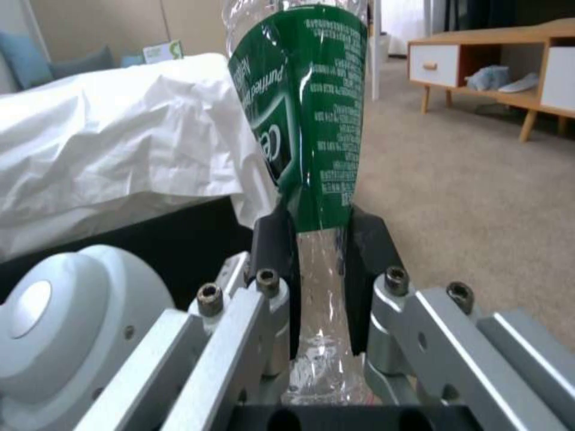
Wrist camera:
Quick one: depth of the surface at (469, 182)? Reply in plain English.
From where the picture was taken, the surface at (469, 182) is about 123.4 centimetres away.
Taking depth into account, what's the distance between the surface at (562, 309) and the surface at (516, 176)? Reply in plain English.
The 3D distance between the surface at (562, 309) and the surface at (516, 176) comes to 64.2 centimetres.
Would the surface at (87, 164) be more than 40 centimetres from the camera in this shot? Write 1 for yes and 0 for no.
1
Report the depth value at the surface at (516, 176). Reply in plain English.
From where the picture was taken, the surface at (516, 176) is about 120.2 centimetres away.
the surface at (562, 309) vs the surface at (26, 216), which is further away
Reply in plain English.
Measured from the camera, the farther of the surface at (562, 309) and the surface at (26, 216) is the surface at (562, 309).
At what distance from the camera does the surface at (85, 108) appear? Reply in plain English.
Looking through the camera, the surface at (85, 108) is about 60.2 centimetres away.
